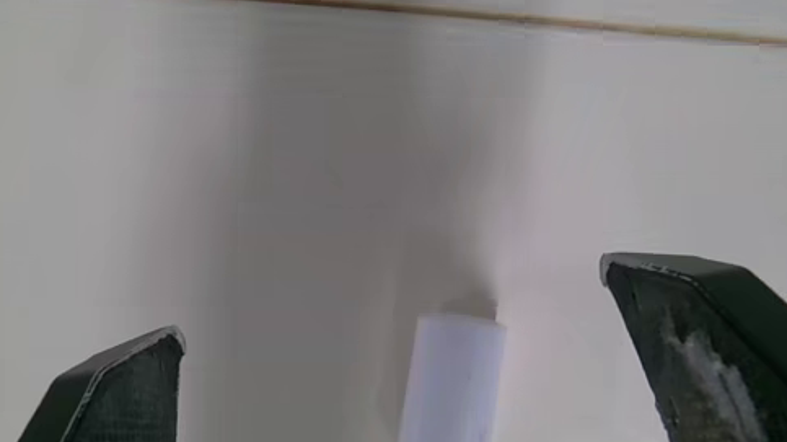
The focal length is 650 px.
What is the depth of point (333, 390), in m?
0.193
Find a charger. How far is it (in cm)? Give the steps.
Position in the image: (455, 413)
Opposite edges: (402, 424), (491, 435)
Size in the image = sqrt((491 - 402)**2 + (435 - 424)**2) = 90 px
Actual size ~ 2.5 cm
Distance from the camera = focal length * actual size / size in the image = 650 * 2.5 / 90 = 18.1 cm
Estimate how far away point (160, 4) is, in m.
0.213
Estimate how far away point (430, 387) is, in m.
0.187
